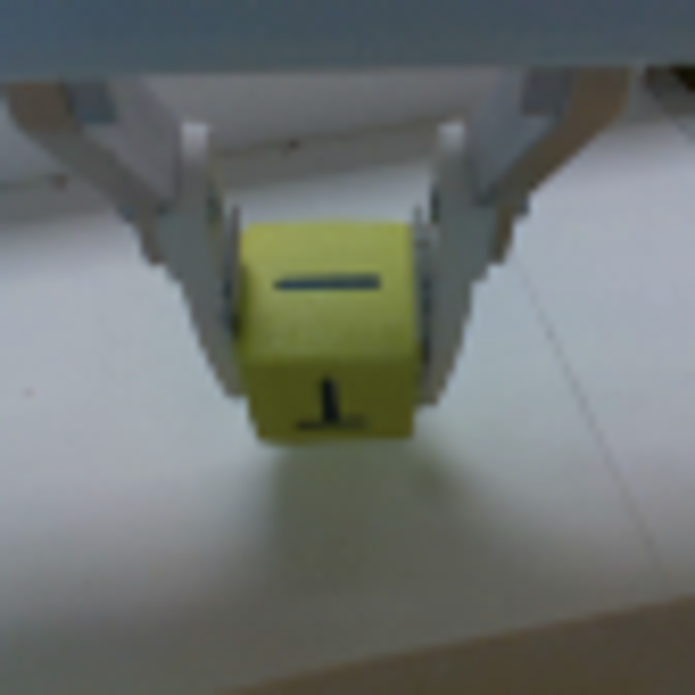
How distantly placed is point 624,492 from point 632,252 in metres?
0.086

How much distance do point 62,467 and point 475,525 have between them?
104 mm

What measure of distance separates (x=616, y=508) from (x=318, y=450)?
0.237ft

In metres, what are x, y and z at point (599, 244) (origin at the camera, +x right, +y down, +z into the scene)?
(0.074, -0.032, 0.265)

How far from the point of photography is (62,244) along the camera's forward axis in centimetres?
27.9

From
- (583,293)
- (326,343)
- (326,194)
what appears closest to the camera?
(326,343)

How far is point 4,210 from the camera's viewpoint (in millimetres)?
292

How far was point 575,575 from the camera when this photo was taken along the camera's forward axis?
0.632ft

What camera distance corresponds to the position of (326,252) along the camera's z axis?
179 millimetres

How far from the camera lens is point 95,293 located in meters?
0.263

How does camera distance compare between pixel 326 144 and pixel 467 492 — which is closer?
pixel 467 492

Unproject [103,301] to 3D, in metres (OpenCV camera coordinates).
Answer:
(-0.075, -0.014, 0.260)

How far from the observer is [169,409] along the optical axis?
230 millimetres

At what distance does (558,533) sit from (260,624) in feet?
0.229

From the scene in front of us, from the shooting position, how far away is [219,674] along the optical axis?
0.600 feet

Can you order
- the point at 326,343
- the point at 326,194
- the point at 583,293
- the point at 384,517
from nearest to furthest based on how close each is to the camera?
the point at 326,343 → the point at 384,517 → the point at 583,293 → the point at 326,194

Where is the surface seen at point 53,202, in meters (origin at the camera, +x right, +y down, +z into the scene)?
(-0.101, -0.049, 0.293)

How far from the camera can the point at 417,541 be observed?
0.656ft

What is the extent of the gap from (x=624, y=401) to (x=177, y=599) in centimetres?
12.0

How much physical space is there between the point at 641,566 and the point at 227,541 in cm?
9.3

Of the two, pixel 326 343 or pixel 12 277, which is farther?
pixel 12 277

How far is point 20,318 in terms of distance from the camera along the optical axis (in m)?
0.257
